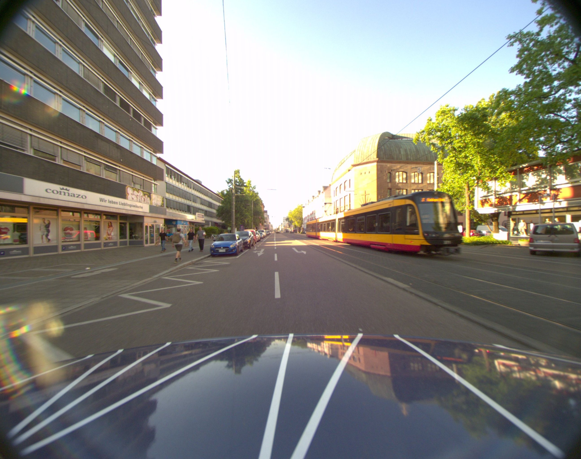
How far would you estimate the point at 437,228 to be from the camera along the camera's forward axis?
881 centimetres

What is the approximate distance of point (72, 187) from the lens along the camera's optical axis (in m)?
12.4

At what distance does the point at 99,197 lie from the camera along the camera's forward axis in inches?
531

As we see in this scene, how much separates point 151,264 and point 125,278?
9.61 feet

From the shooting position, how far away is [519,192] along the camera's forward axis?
835 inches

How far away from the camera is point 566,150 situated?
1303 centimetres

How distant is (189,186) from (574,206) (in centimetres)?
6247

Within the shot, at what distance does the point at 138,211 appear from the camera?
57.2 feet

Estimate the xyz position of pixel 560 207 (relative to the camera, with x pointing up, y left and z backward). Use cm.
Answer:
(222, -2432, -1848)

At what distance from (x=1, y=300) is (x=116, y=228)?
45.2 ft

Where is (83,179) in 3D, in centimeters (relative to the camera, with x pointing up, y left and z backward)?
(337, 1331, -1305)

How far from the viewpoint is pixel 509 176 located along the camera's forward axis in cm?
1913

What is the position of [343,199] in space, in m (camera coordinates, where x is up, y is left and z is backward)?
(8.33, -13.67, -53.31)

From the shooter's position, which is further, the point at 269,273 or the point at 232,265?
the point at 232,265

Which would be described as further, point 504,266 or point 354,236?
point 354,236

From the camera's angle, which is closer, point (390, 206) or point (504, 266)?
point (504, 266)

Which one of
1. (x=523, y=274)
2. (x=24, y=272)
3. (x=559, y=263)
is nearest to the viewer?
(x=523, y=274)

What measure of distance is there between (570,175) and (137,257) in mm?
36818

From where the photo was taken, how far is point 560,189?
18.3m

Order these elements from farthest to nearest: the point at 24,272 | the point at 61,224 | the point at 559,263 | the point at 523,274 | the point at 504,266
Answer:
1. the point at 61,224
2. the point at 559,263
3. the point at 504,266
4. the point at 24,272
5. the point at 523,274

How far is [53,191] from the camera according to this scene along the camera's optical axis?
10725 mm

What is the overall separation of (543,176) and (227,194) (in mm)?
43547

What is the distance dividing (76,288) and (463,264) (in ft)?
47.1
